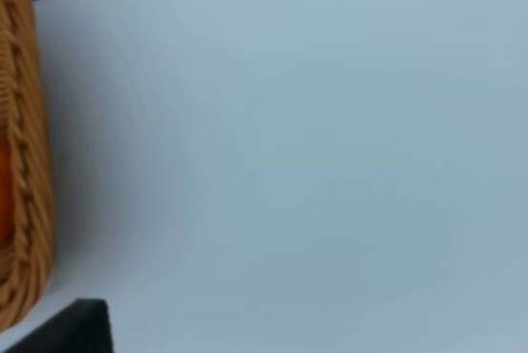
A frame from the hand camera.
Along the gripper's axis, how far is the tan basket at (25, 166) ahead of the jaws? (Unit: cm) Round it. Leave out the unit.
17
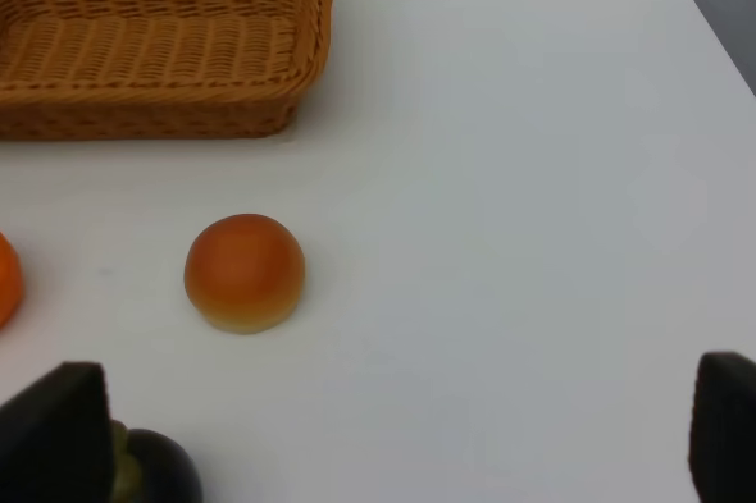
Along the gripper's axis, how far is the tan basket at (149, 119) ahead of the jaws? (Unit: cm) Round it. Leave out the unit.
41
